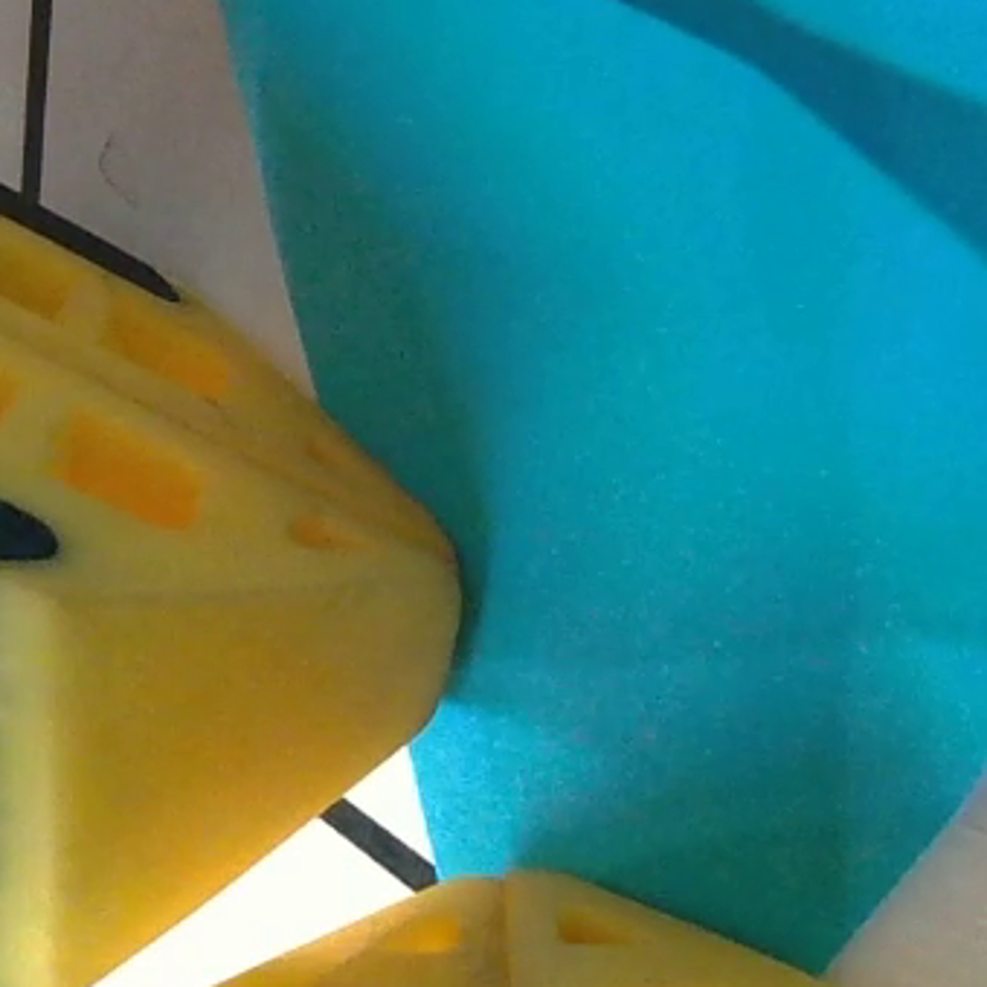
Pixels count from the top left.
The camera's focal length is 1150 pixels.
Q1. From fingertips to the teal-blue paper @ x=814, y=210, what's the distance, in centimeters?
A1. 6.1 centimetres.

